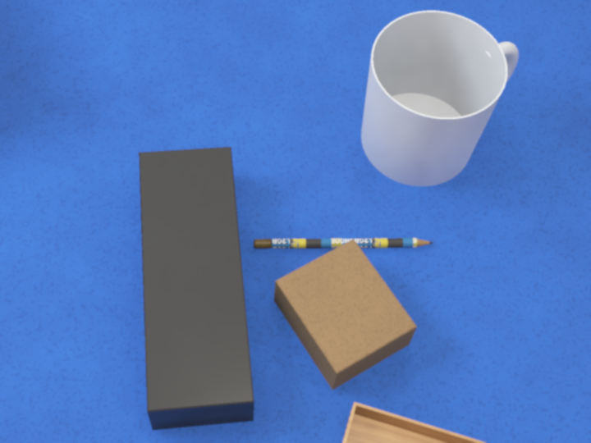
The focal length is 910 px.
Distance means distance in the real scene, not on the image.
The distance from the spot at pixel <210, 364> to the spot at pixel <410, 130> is 209 mm.
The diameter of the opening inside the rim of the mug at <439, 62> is 92 mm.
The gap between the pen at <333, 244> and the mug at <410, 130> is 47 mm.
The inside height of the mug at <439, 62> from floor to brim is 91 mm.
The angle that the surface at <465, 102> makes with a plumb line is 2 degrees.
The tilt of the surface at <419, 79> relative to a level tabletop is 88 degrees.
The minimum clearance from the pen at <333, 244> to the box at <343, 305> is 8 mm.
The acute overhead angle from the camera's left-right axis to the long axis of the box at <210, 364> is 84 degrees.
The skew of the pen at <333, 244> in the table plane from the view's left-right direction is 2 degrees.
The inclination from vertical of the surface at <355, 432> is 90 degrees.
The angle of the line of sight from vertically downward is 29 degrees.
